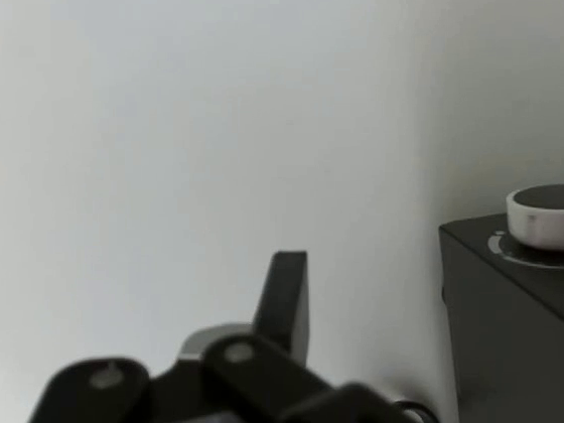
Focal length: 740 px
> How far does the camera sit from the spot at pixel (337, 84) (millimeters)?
312 millimeters
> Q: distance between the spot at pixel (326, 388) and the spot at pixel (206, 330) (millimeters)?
202 millimeters
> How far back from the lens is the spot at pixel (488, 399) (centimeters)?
27.5 centimeters
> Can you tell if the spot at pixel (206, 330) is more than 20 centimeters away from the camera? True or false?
True
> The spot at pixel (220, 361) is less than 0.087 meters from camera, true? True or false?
False
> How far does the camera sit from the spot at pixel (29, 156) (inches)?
11.8 inches
